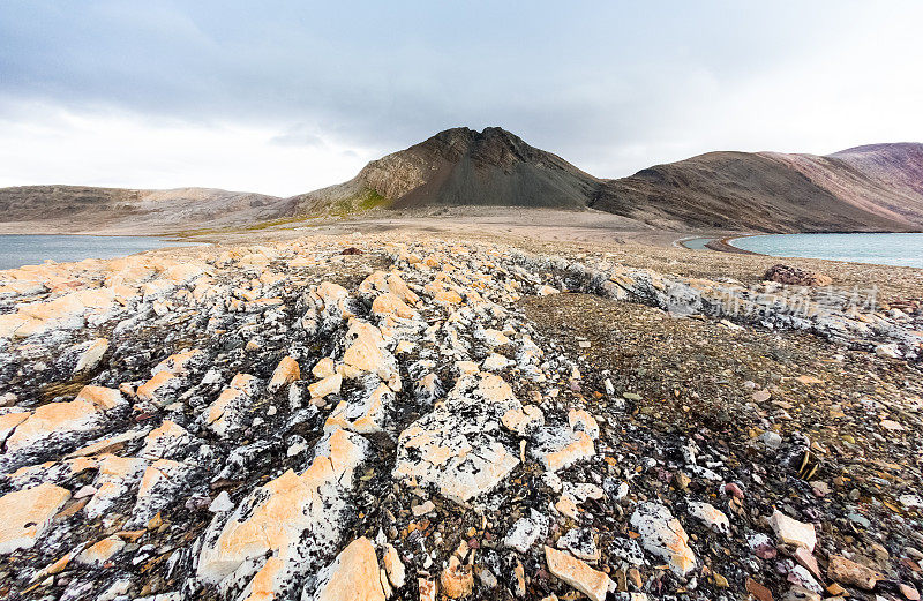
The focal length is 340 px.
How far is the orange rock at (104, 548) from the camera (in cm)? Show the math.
Edge pixels: (81, 563), (120, 538)
Physical size: about 32.0 cm
Size in pixels = sqrt((120 - 81)^2 + (563 - 538)^2) = 46 px
Distance from the camera = focal length * physical size / size in pixels = 340 * 32.0 / 46 = 236.5 cm
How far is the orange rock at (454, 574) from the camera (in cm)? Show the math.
Edge pixels: (455, 555), (455, 599)
Physical size: about 28.8 cm
Size in pixels = 599 - 555 = 44 px
Distance from the camera = focal length * physical size / size in pixels = 340 * 28.8 / 44 = 222.5 cm
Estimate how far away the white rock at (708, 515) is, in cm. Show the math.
Edge pixels: (688, 502), (729, 528)
Physical size: about 38.3 cm
Size in pixels = sqrt((729 - 688)^2 + (528 - 502)^2) = 49 px
Distance from the camera = focal length * physical size / size in pixels = 340 * 38.3 / 49 = 265.8 cm
